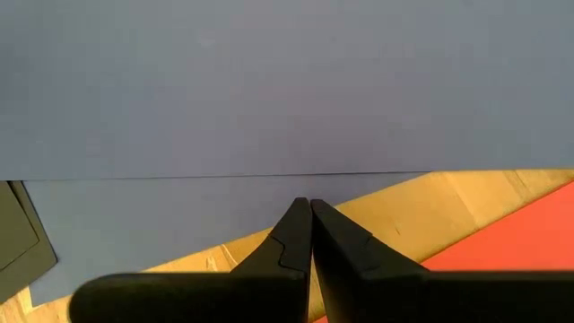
Looking at this photo, what's the depth of pixel (249, 242)?
Answer: Approximately 110 millimetres
Range to pixel (459, 96)?
Answer: Approximately 106 millimetres
Tell me the distance from the viewpoint to pixel (80, 191).
Answer: Approximately 120 millimetres
Distance of pixel (80, 191) relative to pixel (361, 170)?
Answer: Approximately 114 millimetres
distance from camera to pixel (80, 172)?
Answer: Approximately 121 millimetres
